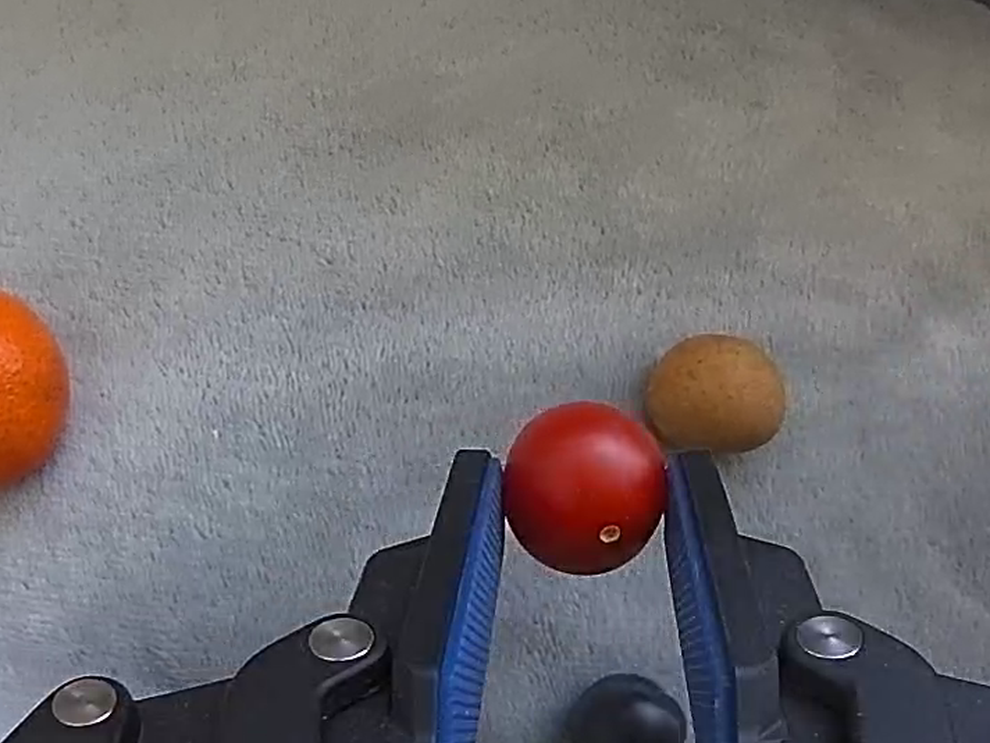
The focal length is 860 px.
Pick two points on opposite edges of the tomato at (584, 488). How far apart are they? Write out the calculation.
Real size ~ 2.4 cm
Edges: (584, 402), (584, 573)
Size in pixels = 573 - 402 = 171 px
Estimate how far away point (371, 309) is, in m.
0.170
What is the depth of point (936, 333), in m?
0.209
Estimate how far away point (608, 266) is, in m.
0.190
